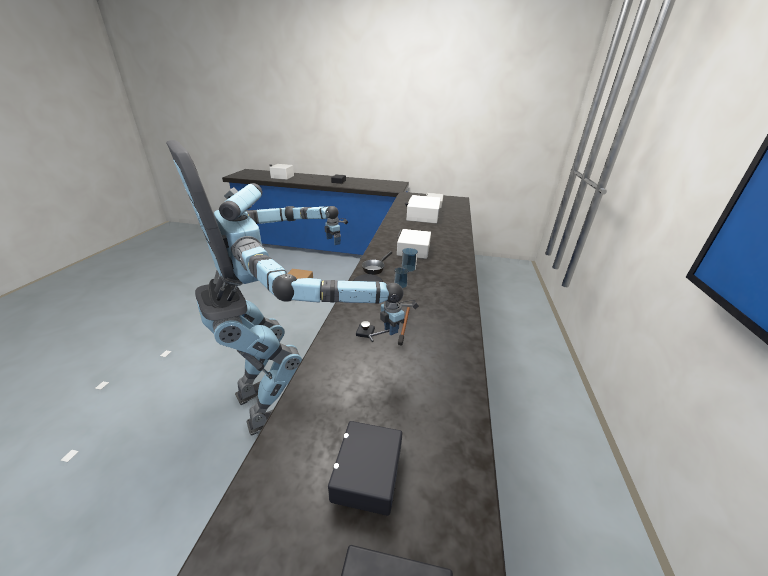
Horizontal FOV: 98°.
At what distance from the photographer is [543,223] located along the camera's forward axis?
4.29m

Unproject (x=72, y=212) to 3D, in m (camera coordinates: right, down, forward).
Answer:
(-3.752, -0.909, 4.005)

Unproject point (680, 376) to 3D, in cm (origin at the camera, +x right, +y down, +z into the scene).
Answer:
(154.4, 46.1, 173.2)

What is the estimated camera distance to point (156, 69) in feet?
13.91

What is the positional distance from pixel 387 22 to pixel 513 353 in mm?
3641

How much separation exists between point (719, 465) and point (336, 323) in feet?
5.97

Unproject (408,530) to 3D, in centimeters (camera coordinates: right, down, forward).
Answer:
(6.7, 66.2, 90.8)

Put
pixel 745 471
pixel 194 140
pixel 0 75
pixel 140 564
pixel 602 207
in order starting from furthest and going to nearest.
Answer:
pixel 194 140, pixel 0 75, pixel 602 207, pixel 140 564, pixel 745 471

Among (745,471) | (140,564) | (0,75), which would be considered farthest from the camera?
(0,75)

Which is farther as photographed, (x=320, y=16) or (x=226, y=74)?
(x=226, y=74)

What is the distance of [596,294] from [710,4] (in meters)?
1.86

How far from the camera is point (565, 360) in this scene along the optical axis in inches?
113.42

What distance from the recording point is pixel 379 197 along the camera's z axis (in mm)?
3965

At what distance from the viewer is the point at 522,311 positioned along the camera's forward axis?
3504 mm

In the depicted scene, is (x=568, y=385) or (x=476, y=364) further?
(x=568, y=385)

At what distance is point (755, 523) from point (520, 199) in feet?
11.70

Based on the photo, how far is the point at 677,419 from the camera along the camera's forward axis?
171.6 centimetres

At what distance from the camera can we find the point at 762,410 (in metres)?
1.30

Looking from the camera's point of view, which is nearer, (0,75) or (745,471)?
(745,471)

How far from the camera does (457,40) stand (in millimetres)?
3516

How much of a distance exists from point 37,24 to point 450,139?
4.53 m

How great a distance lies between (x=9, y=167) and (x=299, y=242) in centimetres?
294.9

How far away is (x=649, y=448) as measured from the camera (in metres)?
1.89
